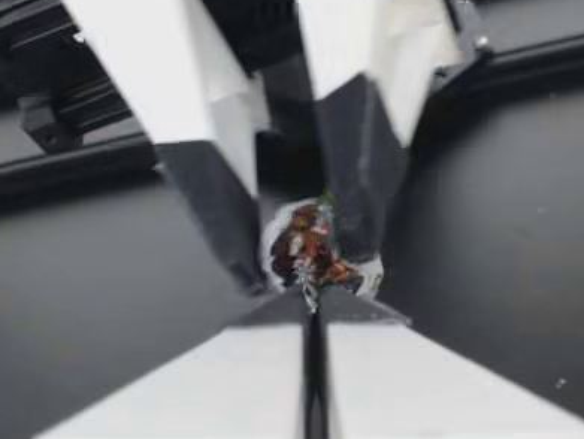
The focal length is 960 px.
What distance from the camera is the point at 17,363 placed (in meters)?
0.51

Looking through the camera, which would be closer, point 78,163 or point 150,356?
point 150,356

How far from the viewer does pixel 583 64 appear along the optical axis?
615mm

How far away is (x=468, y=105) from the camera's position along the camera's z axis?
0.61 metres

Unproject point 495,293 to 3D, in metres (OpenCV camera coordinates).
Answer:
(0.099, 0.036, 0.461)

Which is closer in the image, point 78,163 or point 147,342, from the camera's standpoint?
point 147,342

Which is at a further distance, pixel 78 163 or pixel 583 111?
pixel 78 163

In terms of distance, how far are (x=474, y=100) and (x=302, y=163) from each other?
4.69 inches

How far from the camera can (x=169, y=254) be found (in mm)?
559

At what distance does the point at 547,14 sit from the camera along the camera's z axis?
0.69 metres

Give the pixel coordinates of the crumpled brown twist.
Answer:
(308,247)

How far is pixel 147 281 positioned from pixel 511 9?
35.2 cm

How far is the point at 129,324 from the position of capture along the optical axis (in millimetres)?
513

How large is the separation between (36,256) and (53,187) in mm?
81

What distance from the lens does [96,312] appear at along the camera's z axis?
530 millimetres

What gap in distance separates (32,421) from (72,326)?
0.07 metres

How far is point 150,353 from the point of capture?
0.49 m

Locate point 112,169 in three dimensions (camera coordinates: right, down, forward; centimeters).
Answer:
(-12.2, -3.4, 65.6)
